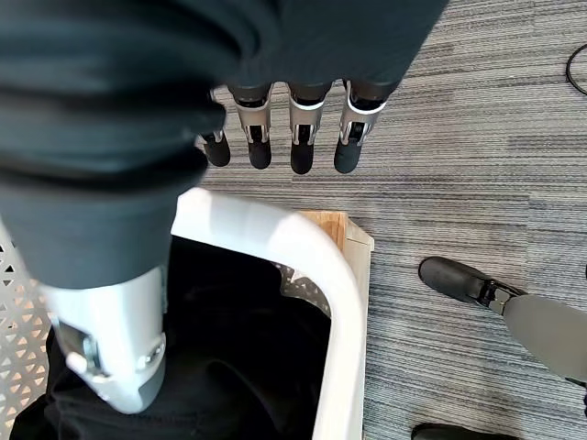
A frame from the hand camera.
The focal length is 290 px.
Query: Checking: how far is the surface at [430, 335] from the surface at [435, 379]? Use m.
Result: ~0.082 meters.
Query: Now determine: the surface at [430, 335] or the surface at [492, 284], which is farther from the camera?
Result: The surface at [430, 335].
Query: I need to know: is the surface at [486, 217] nearer the camera than the surface at [289, 177] is?
Result: Yes.
Query: Give me the depth of the surface at [463, 368]. Use m.
Result: ~0.524 meters.
Query: In terms of distance from the camera, does the surface at [435, 379] exceed the surface at [335, 38]?
Result: Yes.
Query: how far is the surface at [486, 217] from the surface at [492, 284] in real life
Use m.
Result: ~0.127 meters.
